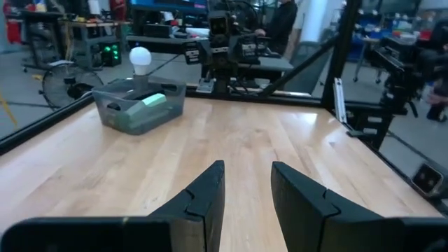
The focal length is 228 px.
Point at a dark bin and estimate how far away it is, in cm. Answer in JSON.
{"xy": [140, 115], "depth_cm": 48.5}
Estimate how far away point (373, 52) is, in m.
0.818
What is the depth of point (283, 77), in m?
0.729
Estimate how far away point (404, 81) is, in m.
0.745
